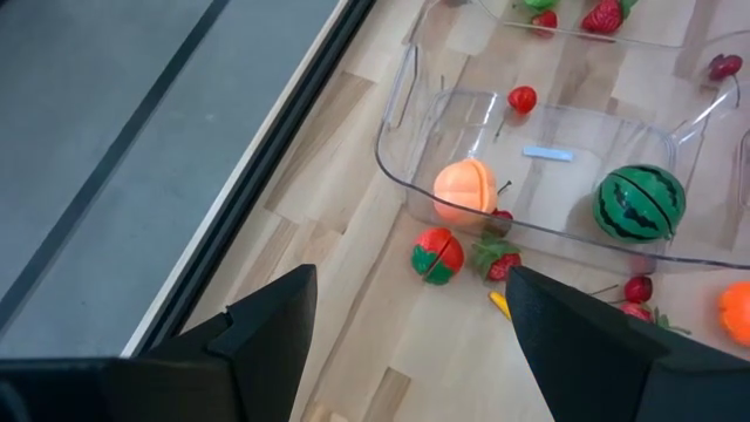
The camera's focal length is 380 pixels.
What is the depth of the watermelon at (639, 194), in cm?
29.3
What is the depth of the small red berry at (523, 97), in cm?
33.9
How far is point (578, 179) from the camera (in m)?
0.35
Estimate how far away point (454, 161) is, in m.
0.37
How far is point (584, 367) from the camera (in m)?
0.07
